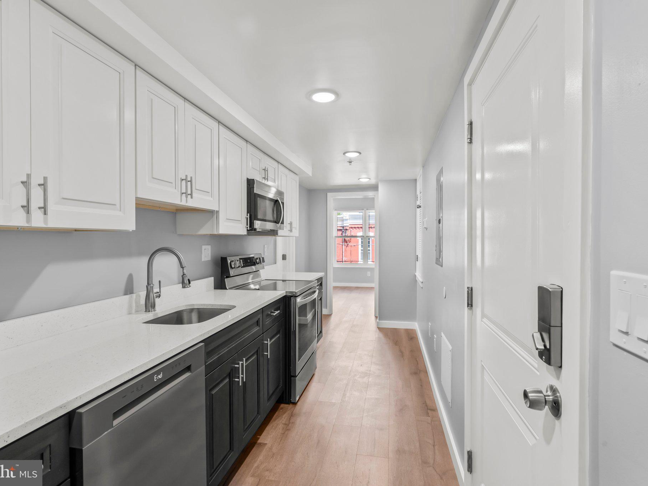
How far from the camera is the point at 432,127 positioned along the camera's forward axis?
2.79 metres

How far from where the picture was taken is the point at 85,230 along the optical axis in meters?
1.51

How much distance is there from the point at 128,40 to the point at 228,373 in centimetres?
164

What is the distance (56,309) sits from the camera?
1.53 meters

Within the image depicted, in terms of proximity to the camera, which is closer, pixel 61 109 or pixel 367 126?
pixel 61 109

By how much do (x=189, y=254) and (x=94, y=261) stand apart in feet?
2.83

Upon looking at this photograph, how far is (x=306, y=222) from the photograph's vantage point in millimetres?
6008

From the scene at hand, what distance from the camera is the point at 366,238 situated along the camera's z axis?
9189 millimetres

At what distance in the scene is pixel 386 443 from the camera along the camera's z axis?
221 centimetres

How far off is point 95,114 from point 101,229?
48 cm

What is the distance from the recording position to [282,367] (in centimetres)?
273

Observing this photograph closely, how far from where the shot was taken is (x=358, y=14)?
1.40 meters

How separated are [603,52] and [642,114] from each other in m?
0.19

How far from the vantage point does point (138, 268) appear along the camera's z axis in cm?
204

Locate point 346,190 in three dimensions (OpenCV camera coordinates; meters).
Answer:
(0.41, -0.95, 6.04)

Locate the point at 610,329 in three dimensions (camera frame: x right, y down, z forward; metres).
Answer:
(0.50, 0.15, 0.59)

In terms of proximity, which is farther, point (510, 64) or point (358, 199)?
point (358, 199)

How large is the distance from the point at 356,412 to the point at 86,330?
1914 millimetres

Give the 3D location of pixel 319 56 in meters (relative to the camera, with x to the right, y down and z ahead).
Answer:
(-0.02, -0.95, 1.72)

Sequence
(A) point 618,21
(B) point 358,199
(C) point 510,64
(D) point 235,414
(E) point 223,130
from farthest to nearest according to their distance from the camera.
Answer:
(B) point 358,199
(E) point 223,130
(D) point 235,414
(C) point 510,64
(A) point 618,21

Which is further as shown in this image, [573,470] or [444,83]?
[444,83]

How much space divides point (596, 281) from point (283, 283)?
9.45ft

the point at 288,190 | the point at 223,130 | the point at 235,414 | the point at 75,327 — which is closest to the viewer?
the point at 75,327
